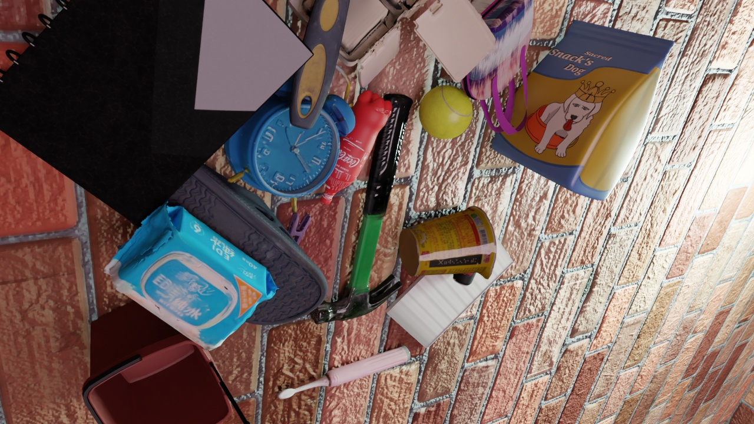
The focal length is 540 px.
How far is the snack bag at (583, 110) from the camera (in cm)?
71.1
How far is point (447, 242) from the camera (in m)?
0.713
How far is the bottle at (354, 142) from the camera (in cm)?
63.0
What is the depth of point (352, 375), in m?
0.820
